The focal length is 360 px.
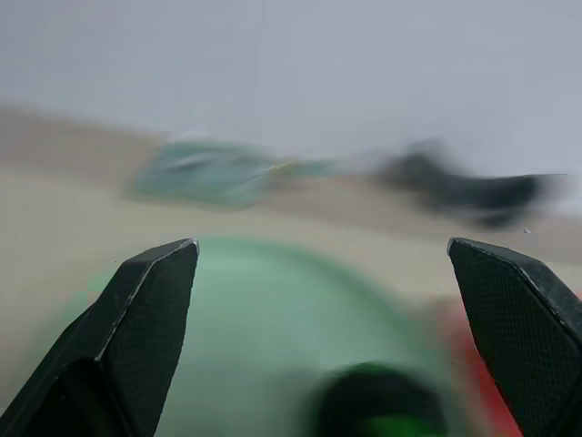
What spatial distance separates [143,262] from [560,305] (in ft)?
0.26

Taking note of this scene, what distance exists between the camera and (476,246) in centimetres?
8.9

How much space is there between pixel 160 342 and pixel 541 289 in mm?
75

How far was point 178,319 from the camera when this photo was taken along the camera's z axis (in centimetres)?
8.6

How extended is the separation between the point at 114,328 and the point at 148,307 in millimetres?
10

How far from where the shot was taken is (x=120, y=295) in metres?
0.07

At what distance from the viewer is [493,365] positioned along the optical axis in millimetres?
80

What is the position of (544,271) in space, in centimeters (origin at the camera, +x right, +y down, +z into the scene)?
(5.1, 1.0, 7.2)

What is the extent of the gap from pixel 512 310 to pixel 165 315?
0.07m

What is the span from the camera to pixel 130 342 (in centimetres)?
6.3

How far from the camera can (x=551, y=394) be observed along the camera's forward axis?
0.204ft

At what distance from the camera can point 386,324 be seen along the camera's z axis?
0.721 feet

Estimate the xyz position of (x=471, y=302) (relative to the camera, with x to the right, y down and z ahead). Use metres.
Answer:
(0.045, 0.021, 0.091)

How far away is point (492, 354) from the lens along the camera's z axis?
3.16 inches

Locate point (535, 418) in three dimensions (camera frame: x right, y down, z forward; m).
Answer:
(0.045, 0.037, 0.066)

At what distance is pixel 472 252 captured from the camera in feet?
0.29

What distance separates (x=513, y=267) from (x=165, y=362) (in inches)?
2.97
